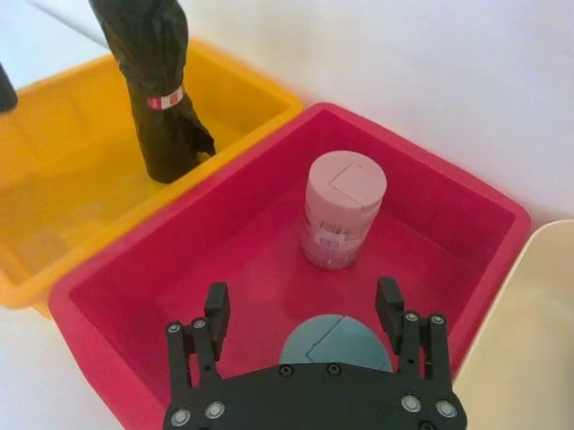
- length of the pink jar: 9 centimeters.
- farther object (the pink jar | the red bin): The red bin.
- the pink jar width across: 5 centimeters.
